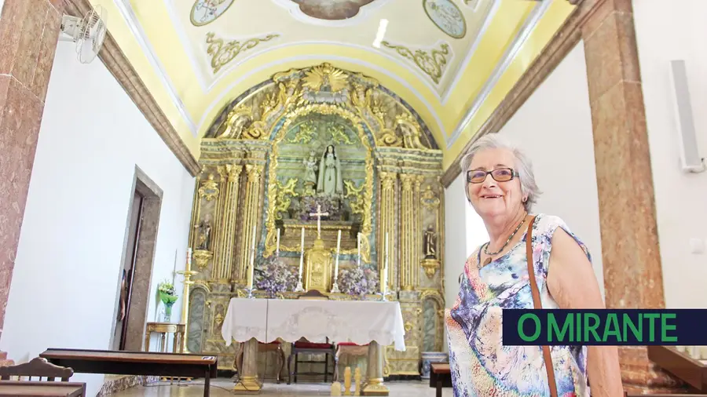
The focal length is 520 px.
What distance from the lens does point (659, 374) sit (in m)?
3.39

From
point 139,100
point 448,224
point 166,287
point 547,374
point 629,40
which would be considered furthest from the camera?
point 448,224

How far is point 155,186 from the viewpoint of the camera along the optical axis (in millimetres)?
7203

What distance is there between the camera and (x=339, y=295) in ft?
28.8

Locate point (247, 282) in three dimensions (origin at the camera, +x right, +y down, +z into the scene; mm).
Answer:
(-1802, 1429, 8812)

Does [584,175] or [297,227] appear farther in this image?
[297,227]

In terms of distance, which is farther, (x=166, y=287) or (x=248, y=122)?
(x=248, y=122)

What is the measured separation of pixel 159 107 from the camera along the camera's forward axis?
272 inches

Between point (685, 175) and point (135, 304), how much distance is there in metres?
6.53

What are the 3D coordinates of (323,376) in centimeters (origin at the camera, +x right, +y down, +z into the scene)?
(-48, 286, 832)

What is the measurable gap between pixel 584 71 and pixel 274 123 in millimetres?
6164

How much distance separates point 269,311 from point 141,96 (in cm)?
300

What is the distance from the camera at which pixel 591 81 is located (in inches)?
169

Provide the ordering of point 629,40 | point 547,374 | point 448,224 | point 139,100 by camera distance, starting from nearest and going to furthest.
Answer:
point 547,374
point 629,40
point 139,100
point 448,224

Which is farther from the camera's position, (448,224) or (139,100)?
(448,224)

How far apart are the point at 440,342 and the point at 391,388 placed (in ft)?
6.30

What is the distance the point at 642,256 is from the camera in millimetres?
3537

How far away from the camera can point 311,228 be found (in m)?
9.30

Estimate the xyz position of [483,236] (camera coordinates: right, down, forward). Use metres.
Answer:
(2.04, 0.60, 8.17)

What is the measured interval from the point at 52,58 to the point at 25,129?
0.65 meters

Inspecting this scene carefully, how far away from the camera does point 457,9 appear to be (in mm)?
7094

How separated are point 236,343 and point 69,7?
19.4ft

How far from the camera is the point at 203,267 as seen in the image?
8.97 metres
